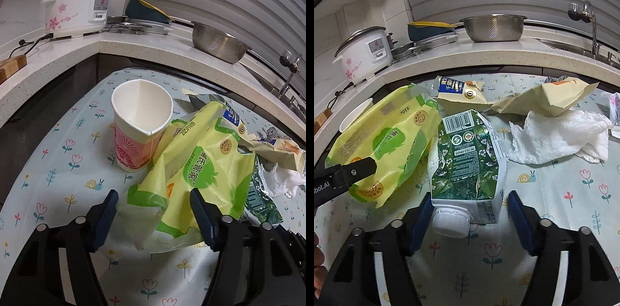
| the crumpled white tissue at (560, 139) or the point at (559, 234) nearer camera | the point at (559, 234) |
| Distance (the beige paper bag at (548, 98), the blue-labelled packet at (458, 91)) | 12.5 cm |
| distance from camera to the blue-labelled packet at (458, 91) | 19.1 cm |
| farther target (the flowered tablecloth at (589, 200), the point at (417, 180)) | the point at (417, 180) |
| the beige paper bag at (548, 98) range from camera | 10.5 cm |
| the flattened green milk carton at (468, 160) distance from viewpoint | 13.1 cm |
